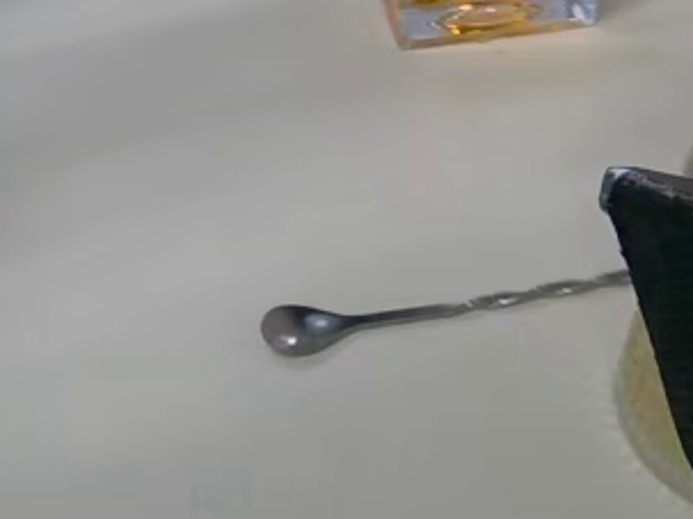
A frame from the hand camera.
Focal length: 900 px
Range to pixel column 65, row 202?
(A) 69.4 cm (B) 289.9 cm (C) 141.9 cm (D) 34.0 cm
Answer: D
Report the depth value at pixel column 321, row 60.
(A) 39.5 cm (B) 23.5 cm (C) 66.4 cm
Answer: A
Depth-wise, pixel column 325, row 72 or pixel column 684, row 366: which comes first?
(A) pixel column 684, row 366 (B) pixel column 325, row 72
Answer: A
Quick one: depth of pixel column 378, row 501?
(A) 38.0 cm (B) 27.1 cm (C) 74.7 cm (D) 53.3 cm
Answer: B
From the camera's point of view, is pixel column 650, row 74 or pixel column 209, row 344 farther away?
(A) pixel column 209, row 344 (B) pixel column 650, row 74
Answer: B
